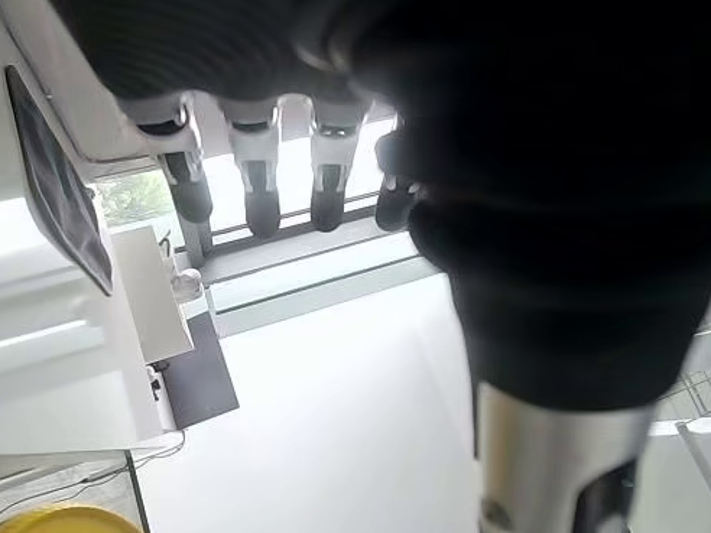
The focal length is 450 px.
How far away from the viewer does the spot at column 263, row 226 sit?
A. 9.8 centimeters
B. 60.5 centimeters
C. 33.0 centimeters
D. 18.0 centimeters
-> D.
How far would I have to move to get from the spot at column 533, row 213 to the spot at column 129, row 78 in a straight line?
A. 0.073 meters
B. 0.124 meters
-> A.
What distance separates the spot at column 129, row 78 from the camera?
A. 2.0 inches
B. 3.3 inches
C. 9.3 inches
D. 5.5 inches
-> B.
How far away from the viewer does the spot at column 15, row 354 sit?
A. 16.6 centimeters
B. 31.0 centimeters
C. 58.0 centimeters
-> B.
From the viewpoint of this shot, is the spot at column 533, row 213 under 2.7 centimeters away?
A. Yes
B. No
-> B.
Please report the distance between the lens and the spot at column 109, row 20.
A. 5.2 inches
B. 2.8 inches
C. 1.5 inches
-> B.
